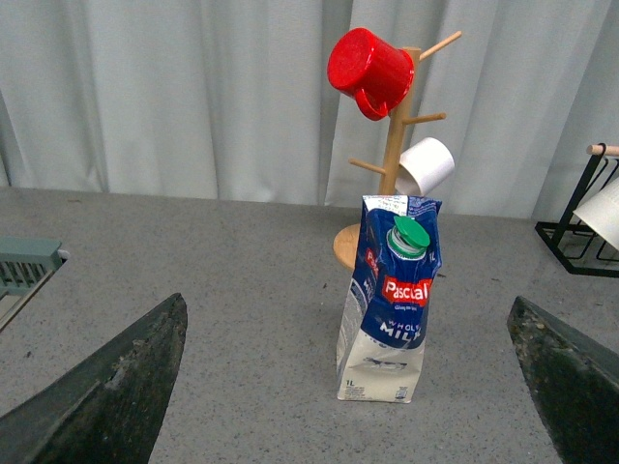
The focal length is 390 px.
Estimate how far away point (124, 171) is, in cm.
69.4
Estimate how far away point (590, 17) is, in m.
0.535
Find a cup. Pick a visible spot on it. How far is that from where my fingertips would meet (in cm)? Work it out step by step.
Where the fingertips would meet: pixel (348, 308), depth ≈ 10.2 cm
Cup: pixel (368, 70), depth ≈ 38.9 cm
Forward = object depth − fingertip depth = 38.9 − 10.2 = 28.7 cm
Right of the fingertips ≈ 5.0 cm
Down from the fingertips ≈ -18.8 cm
Total distance = √(forward² + right² + down²) = √(28.7² + 5.0² + (-18.8)²) = 34.7 cm
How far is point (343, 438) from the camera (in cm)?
35.2
